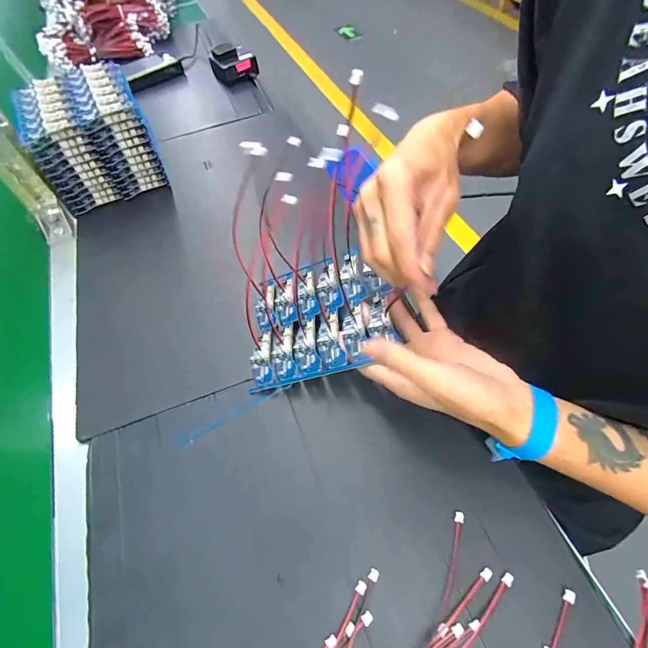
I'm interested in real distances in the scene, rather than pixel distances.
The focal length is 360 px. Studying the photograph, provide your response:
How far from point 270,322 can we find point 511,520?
0.927 ft

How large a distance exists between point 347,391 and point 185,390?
0.22 m

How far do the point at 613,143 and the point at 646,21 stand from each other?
0.173 ft

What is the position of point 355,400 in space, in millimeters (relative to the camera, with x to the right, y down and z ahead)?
(31, 75, 356)

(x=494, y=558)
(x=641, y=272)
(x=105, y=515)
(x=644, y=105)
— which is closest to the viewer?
(x=644, y=105)

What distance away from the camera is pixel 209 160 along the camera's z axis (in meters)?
0.58

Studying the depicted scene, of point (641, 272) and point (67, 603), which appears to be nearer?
point (641, 272)

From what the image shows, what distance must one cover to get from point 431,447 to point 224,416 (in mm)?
196

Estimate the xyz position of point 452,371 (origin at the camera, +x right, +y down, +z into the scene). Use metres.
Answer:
(0.091, 0.034, 0.255)

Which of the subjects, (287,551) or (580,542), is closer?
(287,551)

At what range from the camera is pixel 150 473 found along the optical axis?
323 millimetres

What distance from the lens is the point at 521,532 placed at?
0.28 metres

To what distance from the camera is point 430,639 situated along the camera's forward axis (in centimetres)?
25.5

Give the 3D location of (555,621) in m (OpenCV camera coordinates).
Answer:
(0.163, 0.209, 0.255)

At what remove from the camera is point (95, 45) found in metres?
0.75

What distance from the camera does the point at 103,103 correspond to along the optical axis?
0.45 metres

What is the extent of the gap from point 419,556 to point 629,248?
0.26m

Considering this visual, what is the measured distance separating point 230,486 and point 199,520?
0.04 m

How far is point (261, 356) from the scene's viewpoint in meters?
0.37

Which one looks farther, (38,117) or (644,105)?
(38,117)

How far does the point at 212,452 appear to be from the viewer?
0.34 metres

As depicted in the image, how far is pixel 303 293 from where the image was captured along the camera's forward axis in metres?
0.39

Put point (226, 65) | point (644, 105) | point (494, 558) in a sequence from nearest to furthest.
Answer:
point (644, 105), point (494, 558), point (226, 65)
